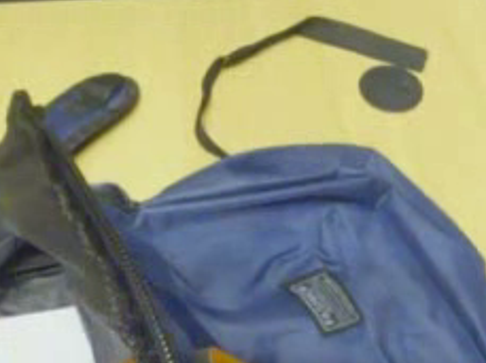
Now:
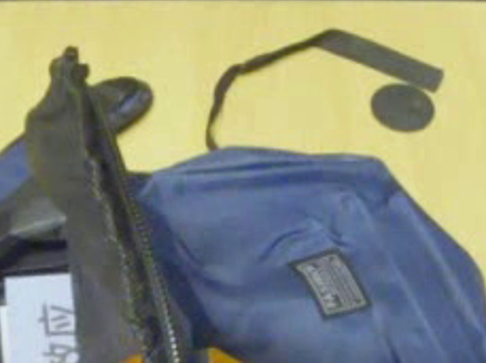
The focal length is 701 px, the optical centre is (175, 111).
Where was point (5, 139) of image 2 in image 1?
out of view
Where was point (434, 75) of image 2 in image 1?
[418, 55]
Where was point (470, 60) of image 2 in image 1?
[452, 40]
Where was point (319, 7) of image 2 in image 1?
out of view
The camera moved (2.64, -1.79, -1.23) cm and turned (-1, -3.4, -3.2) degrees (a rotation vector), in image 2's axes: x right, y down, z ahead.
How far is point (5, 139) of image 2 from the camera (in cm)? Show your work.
Match in image 1: out of view, so can't triangulate
Estimated depth ≈ 59.9 cm
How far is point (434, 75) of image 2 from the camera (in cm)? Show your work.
Match in image 1: (418, 55)
Lens distortion: too large to triangulate
Estimated depth ≈ 61.7 cm
